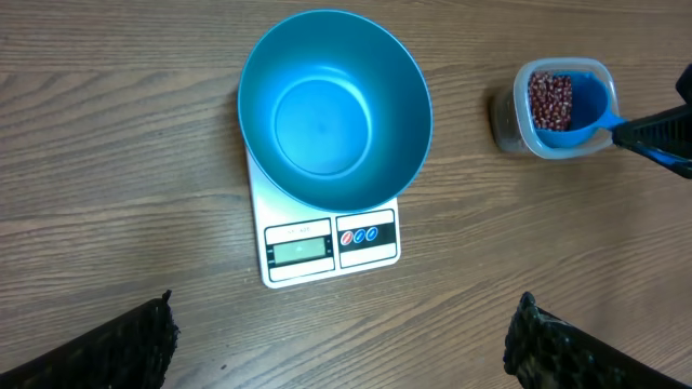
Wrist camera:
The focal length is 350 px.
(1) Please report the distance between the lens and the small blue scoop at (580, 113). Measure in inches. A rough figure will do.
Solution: 17 in
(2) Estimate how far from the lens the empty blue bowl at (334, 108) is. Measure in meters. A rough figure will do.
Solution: 0.35 m
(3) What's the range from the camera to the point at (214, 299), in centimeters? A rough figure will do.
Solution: 34 cm
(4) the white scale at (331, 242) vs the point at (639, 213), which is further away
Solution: the point at (639, 213)
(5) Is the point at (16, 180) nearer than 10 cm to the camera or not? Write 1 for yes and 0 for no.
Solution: 0
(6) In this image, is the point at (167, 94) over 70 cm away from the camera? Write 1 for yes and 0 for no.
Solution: 0
